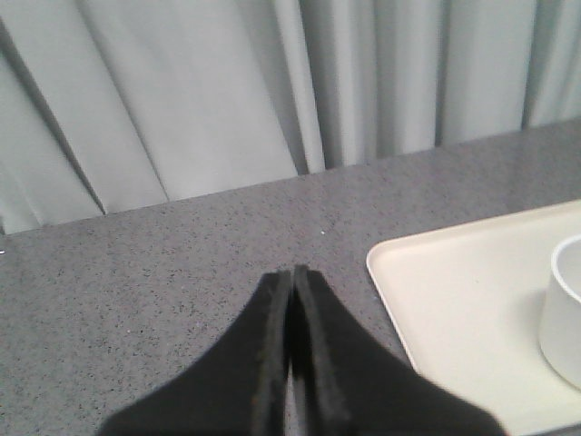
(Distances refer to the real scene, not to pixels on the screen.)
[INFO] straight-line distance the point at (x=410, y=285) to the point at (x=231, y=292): 18.6 centimeters
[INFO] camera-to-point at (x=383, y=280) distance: 45.9 centimeters
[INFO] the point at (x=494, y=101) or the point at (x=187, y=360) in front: The point at (x=187, y=360)
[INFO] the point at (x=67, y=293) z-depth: 50.6 centimeters
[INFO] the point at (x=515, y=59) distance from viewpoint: 62.3 centimeters
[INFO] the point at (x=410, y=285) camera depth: 44.7 centimeters
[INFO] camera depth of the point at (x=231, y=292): 47.5 centimeters
